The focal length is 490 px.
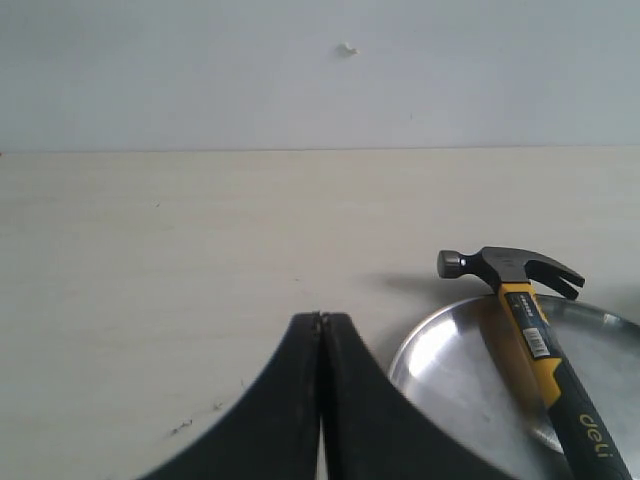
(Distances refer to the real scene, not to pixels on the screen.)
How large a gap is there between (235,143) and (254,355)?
0.304 meters

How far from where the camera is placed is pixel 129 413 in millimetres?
317

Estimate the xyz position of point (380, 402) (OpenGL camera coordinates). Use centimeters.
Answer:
(1.0, -2.9, -7.8)

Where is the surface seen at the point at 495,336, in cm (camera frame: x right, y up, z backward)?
(13.6, -9.1, -37.9)

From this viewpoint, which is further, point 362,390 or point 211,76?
point 211,76

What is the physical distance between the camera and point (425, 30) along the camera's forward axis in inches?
21.03

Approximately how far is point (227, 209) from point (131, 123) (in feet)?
0.537

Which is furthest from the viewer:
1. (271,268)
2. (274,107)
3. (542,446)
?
(274,107)

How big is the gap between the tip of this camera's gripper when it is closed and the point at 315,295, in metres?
0.292

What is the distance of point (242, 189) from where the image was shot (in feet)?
1.742

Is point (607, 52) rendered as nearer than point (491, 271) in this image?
No

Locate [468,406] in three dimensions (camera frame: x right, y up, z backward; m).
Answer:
(0.101, -0.127, -0.333)

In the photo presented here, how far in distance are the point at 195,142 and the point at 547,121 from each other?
43.9cm

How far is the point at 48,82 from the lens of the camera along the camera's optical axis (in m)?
0.516

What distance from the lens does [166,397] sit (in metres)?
0.328

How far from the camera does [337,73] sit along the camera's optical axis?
1.812 feet

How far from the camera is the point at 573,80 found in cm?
59.6

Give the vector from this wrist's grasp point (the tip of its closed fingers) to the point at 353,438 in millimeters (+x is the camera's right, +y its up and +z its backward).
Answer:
(3, 2, 52)

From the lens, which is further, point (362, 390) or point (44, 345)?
point (44, 345)

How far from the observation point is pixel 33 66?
19.84 inches

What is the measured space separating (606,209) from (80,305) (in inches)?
20.78

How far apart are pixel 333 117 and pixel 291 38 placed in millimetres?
105

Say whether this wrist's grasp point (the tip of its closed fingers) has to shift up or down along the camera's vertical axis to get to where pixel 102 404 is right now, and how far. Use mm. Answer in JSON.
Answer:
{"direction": "down", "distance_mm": 89}

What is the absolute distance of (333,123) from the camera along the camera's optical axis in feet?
1.935

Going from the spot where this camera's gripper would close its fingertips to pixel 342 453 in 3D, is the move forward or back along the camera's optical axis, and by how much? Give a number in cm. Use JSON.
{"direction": "back", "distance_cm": 5.5}

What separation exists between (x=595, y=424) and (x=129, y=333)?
0.314 meters

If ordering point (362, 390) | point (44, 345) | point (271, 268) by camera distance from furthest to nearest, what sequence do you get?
point (271, 268) → point (44, 345) → point (362, 390)
